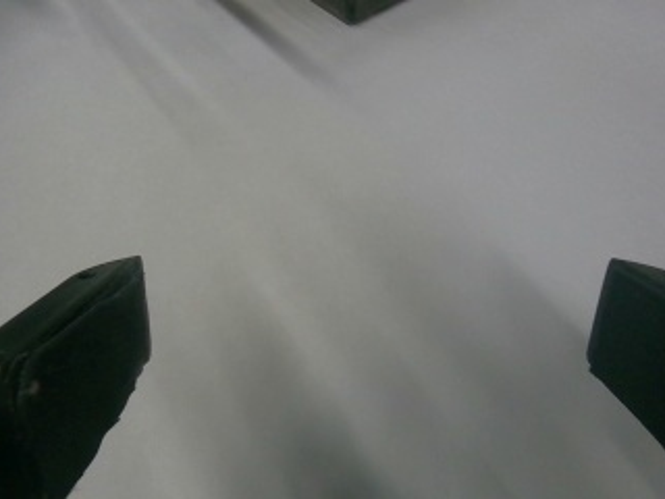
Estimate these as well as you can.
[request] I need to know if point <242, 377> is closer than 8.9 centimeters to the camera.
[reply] No.
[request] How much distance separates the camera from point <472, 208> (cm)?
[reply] 18.0 centimeters.
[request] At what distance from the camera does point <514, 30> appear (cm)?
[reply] 24.3 centimeters.
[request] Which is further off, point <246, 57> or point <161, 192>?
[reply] Point <246, 57>.
